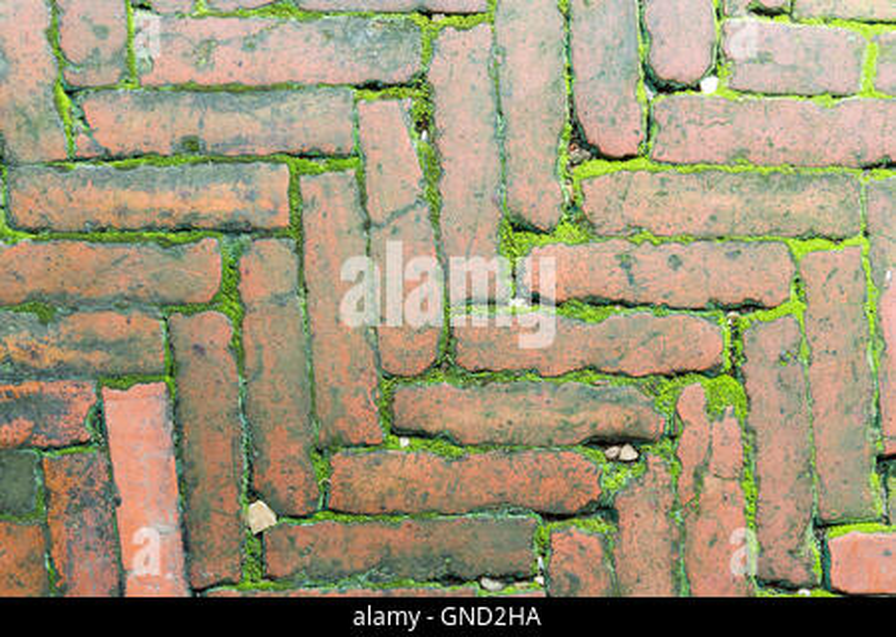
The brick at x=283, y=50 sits 26 in from the camera.
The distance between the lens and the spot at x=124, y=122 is 26 in.
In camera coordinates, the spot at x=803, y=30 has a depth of 26 in.
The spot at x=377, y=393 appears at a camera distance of 26 in.
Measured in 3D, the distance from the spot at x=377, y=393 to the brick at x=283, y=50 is 10 in.
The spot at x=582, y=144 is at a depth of 26 in.
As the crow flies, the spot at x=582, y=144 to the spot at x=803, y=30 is 7 in.
